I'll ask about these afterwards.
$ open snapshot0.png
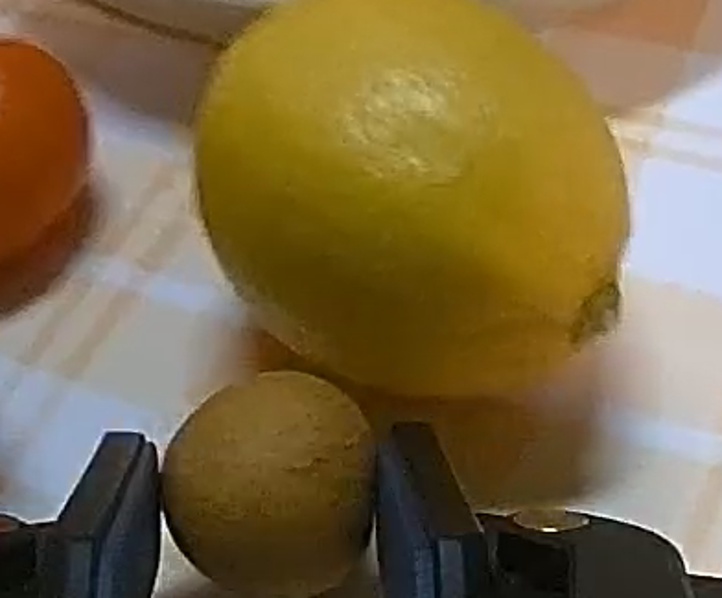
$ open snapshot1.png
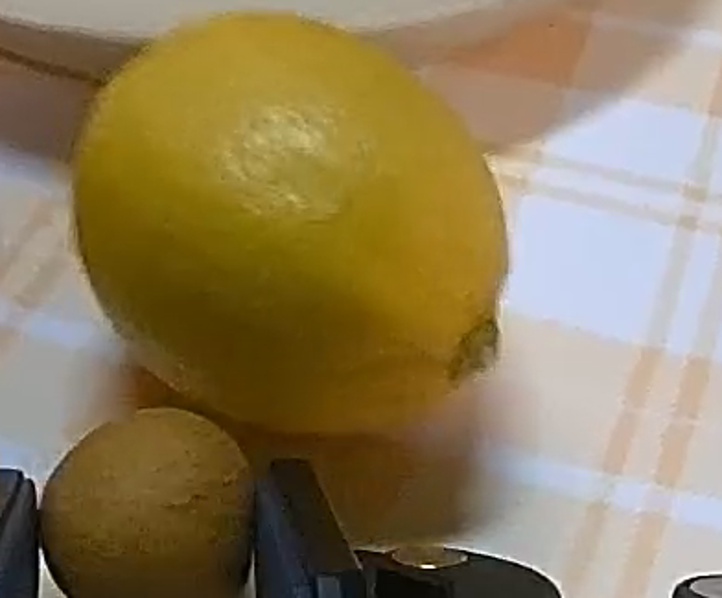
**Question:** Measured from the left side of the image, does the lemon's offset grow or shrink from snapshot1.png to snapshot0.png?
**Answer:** grow

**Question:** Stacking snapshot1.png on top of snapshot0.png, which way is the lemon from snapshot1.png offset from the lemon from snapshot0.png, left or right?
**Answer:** left

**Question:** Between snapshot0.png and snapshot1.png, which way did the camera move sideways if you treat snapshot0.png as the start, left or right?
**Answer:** right

